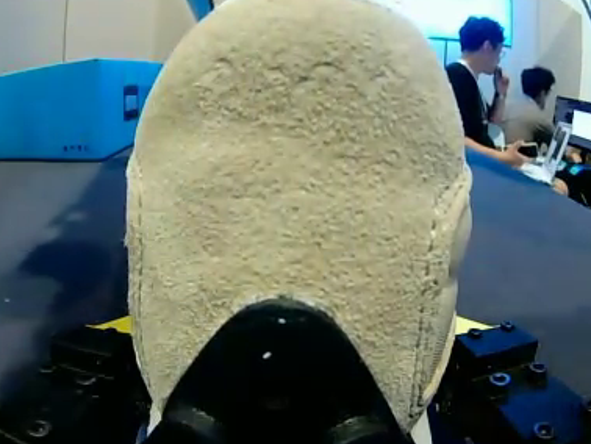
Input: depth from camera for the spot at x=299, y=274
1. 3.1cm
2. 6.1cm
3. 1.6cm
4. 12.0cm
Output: 2
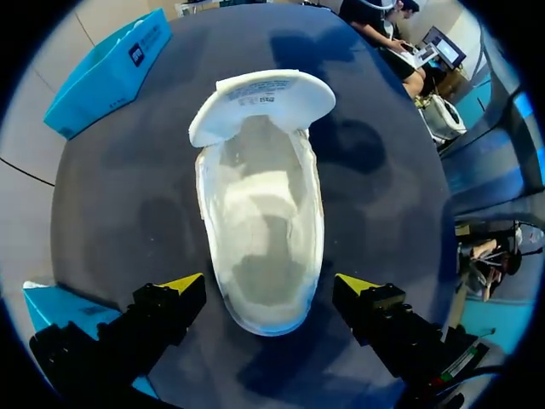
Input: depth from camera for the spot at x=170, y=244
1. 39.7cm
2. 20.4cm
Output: 2
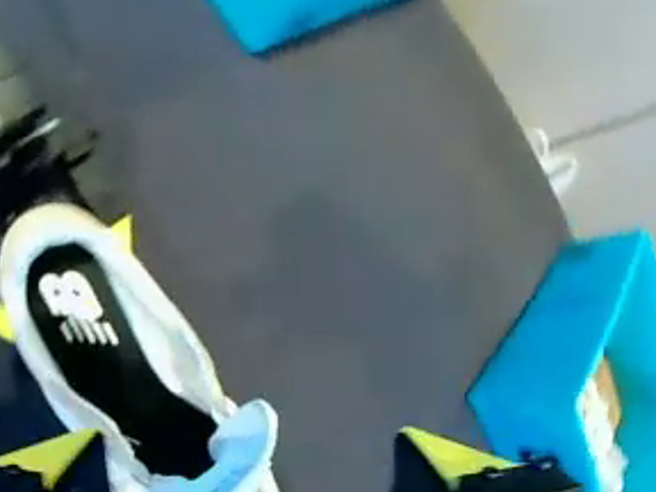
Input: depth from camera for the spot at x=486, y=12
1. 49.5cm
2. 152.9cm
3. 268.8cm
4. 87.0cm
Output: 2
